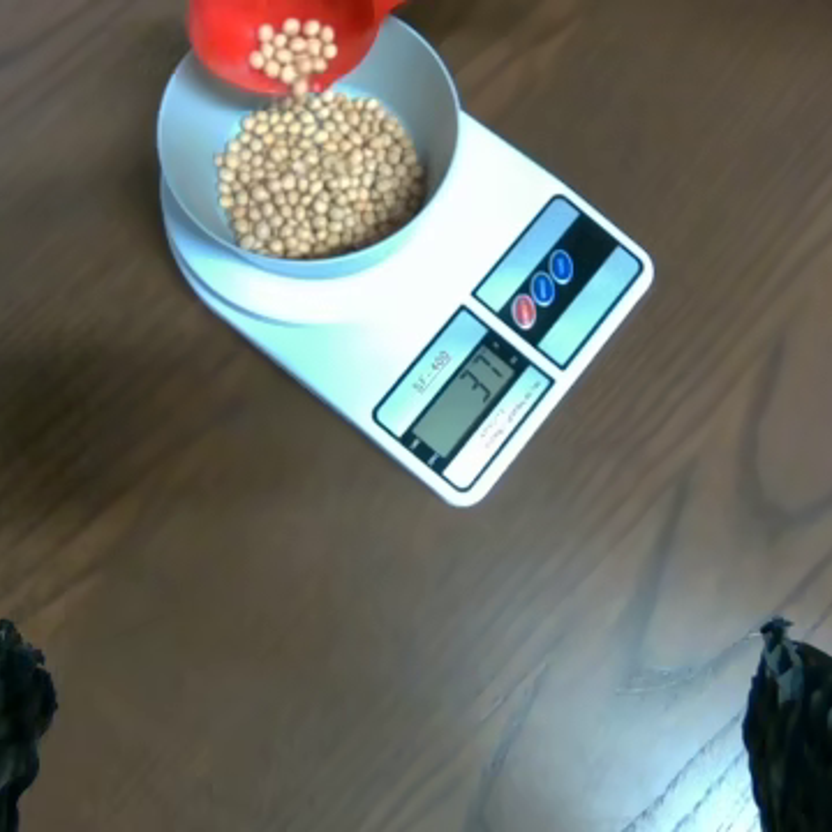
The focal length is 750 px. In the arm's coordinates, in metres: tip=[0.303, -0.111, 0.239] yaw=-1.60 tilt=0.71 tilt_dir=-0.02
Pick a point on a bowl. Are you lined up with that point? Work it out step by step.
Bowl: at (400, 77)
Going straight down, the gripper lands at: (403, 629)
Offset right in the picture ≈ -0.003 m
Offset up in the picture ≈ 0.232 m
Picture right, in the arm's axes = (cos(yaw), sin(yaw)) = (cos(-1.60), sin(-1.60)) = (-0.029, -1.000)
Picture up, in the arm's axes = (-sin(yaw), cos(yaw)) = (1.000, -0.029)
Move = offset right × picture right + offset up × picture up = -0.003 × (-0.029, -1.000) + 0.232 × (1.000, -0.029) = (0.232, -0.004) m
Target = tip + move = (0.303, -0.111) + (0.232, -0.004) = (0.535, -0.115) m
Distance to move = √(0.232² + (-0.004)²) = 0.232 m
Lined up (within 0.02 m)? 0.232 ≥ 0.02, so no
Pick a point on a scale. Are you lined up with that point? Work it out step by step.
Scale: at (440, 343)
Going straight down, the gripper lands at: (403, 629)
Offset right in the picture ≈ 0.016 m
Offset up in the picture ≈ 0.126 m
Picture right, in the arm's axes = (cos(yaw), sin(yaw)) = (cos(-1.60), sin(-1.60)) = (-0.029, -1.000)
Picture up, in the arm's axes = (-sin(yaw), cos(yaw)) = (1.000, -0.029)
Move = offset right × picture right + offset up × picture up = 0.016 × (-0.029, -1.000) + 0.126 × (1.000, -0.029) = (0.126, -0.020) m
Target = tip + move = (0.303, -0.111) + (0.126, -0.020) = (0.429, -0.131) m
Distance to move = √(0.126² + (-0.020)²) = 0.128 m
Lined up (within 0.02 m)? 0.128 ≥ 0.02, so no
